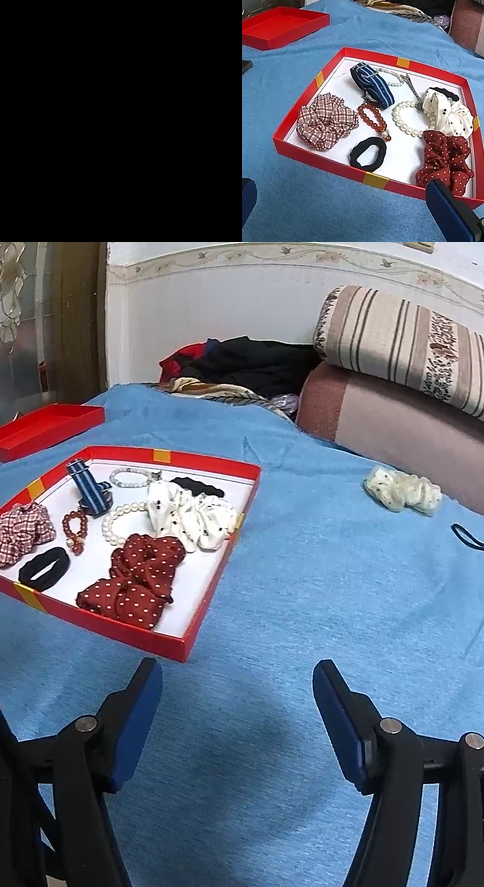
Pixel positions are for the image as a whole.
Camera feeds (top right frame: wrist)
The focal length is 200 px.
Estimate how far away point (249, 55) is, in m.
0.412
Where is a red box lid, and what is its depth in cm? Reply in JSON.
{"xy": [279, 27], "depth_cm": 53.8}
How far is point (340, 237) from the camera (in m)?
0.174
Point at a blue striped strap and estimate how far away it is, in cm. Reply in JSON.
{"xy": [372, 85], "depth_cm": 27.3}
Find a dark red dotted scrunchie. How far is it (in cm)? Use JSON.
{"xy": [444, 158], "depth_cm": 20.8}
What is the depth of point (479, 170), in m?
0.205
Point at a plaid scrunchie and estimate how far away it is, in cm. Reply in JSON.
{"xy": [325, 121], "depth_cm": 24.0}
